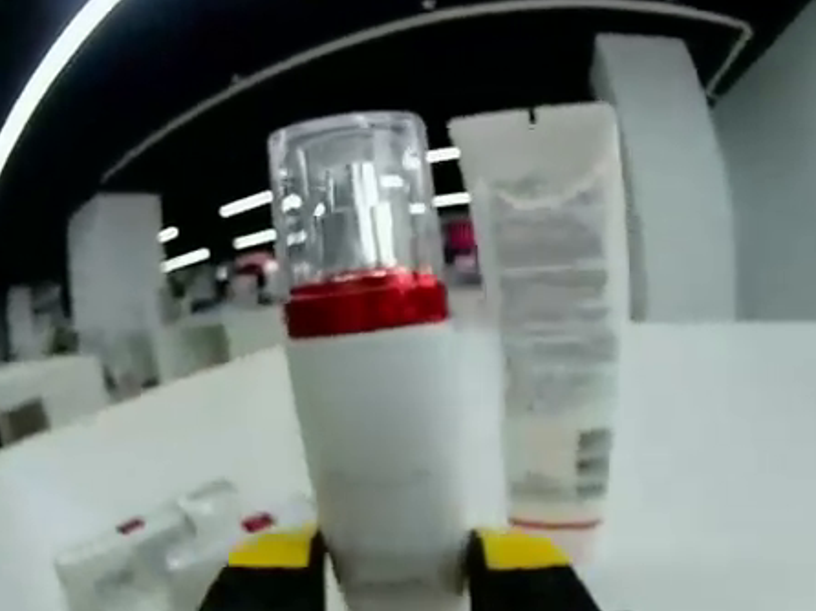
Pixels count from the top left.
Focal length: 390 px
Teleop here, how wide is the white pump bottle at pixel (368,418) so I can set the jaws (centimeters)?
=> 4 cm
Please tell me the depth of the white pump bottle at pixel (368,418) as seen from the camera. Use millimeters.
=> 84 mm
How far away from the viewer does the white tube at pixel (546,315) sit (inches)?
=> 5 in
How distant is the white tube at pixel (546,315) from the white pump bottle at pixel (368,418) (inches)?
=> 3 in
